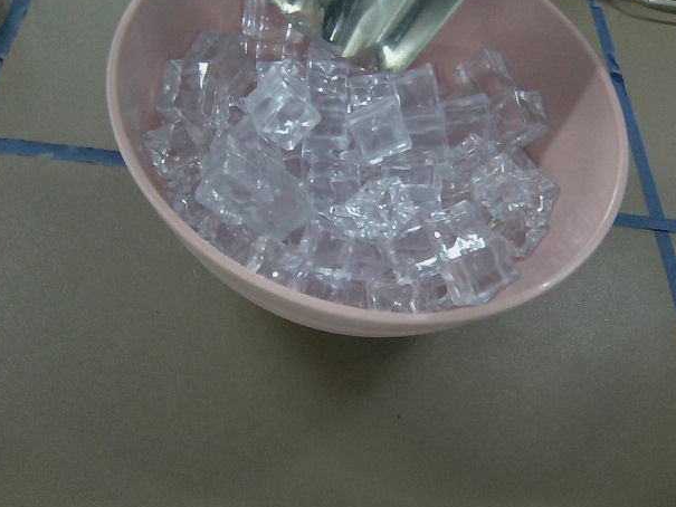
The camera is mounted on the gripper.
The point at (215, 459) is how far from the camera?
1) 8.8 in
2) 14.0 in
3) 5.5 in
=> 1
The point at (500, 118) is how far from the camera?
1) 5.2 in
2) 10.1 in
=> 2
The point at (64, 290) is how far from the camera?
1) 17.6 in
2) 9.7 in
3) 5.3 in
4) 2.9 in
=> 2
